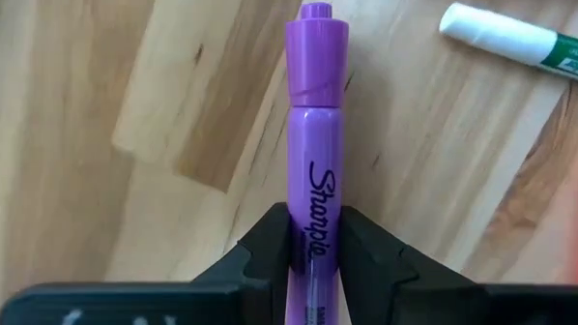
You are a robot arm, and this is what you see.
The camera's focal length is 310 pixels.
- Along the viewing direction, how far away is the purple marker at (314, 155)?
- 3 in.
- How far does the camera sit from pixel (405, 185)?
- 4 in.
- Of pixel (112, 229) and pixel (295, 111), which sits deeper in the scene?
- Pixel (112, 229).
- I want to know how far pixel (399, 192) is from the camera.
- 4 in.
